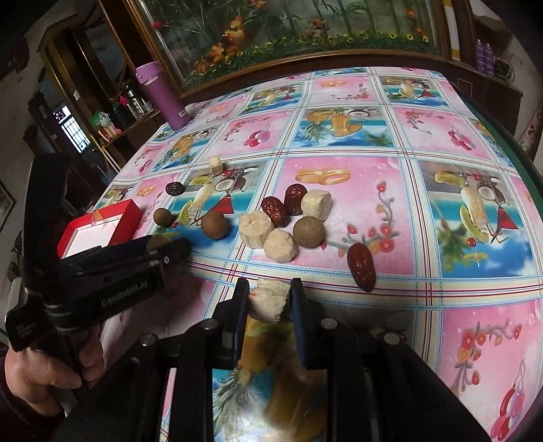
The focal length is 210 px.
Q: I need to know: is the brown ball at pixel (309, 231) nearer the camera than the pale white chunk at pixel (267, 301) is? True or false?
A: false
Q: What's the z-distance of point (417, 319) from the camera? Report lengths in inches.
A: approximately 3.8 in
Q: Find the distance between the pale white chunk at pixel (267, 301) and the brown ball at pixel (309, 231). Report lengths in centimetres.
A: approximately 5.7 cm
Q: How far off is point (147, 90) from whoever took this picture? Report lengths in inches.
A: approximately 15.1 in
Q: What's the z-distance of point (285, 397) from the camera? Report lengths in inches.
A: approximately 3.7 in
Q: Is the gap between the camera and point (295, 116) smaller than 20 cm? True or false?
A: false
